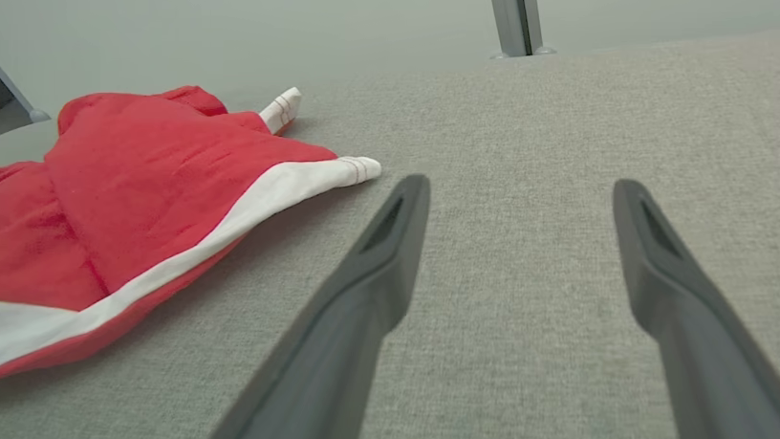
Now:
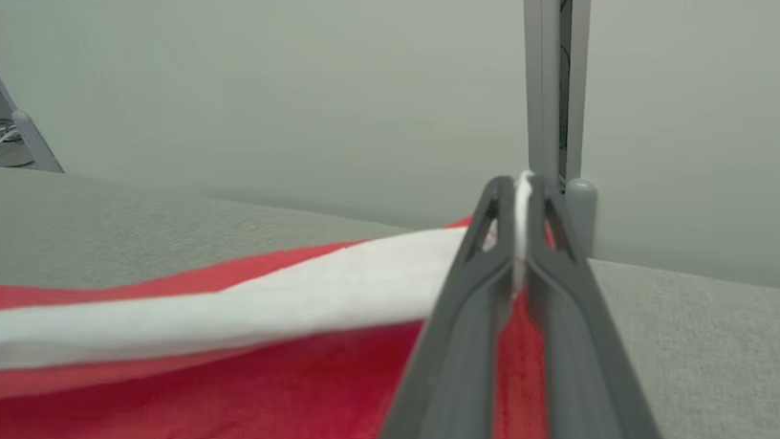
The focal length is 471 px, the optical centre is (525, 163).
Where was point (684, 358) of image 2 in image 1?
[622, 68]
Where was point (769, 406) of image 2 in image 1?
[675, 72]
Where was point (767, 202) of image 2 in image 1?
[692, 36]
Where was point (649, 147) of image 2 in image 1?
[593, 11]
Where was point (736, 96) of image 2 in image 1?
out of view
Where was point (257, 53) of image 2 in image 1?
out of view
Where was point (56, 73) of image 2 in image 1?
[69, 62]
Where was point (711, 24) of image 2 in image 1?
out of view
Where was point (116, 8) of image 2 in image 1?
out of view
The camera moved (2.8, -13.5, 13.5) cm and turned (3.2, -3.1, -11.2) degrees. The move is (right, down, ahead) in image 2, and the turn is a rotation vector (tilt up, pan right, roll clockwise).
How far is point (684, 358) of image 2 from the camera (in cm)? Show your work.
Same point in image 1: (622, 68)
Lens distortion: small
Corrected for the turn = (622, 68) rotated by (-3.2, 3.1, 11.2) degrees = (662, 117)
Disparity in y = 117 - 358 = -241 px
Pixels from centre = 117 - 163 = -46 px
Depth = (focal length * move down - pixels from centre * move ahead) / disparity = (471 * (-13.5) - (-46) * 13.5) / (-241) = (-6358.5 - (-621)) / (-241) = -5737.5 / (-241) = 23.8 cm
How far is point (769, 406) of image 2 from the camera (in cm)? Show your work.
Same point in image 1: (675, 72)
Lens distortion: small
Corrected for the turn = (675, 72) rotated by (-3.2, 3.1, 11.2) degrees = (715, 131)
Disparity in y = 131 - 406 = -275 px
Pixels from centre = 131 - 163 = -32 px
Depth = (focal length * move down - pixels from centre * move ahead) / disparity = (471 * (-13.5) - (-32) * 13.5) / (-275) = (-6358.5 - (-432)) / (-275) = -5926.5 / (-275) = 21.6 cm
